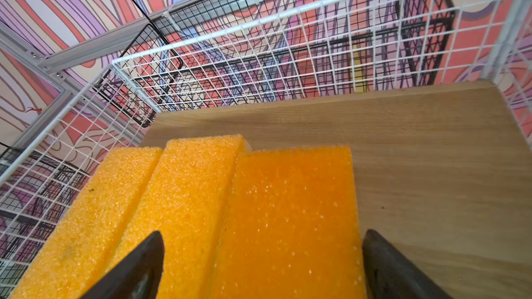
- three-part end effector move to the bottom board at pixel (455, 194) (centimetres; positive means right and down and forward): [+9, -1, +1]
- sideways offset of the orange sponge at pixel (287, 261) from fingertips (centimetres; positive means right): +1
